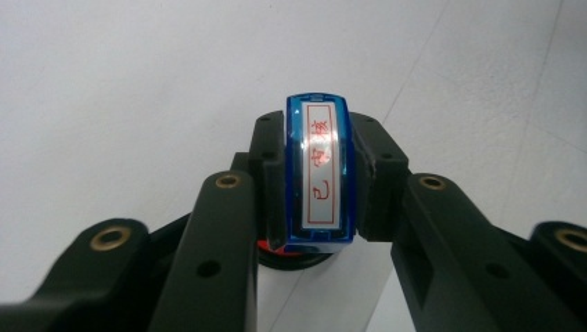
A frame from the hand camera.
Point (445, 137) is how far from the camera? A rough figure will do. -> 204 mm.
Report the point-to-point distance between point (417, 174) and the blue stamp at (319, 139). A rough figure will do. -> 32 mm.
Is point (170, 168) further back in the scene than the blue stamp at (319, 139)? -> Yes.
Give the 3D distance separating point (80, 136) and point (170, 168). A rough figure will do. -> 56 mm.
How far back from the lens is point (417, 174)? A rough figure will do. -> 83 mm.
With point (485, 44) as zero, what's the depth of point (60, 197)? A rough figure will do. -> -90 mm.
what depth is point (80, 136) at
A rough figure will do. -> 172 mm.
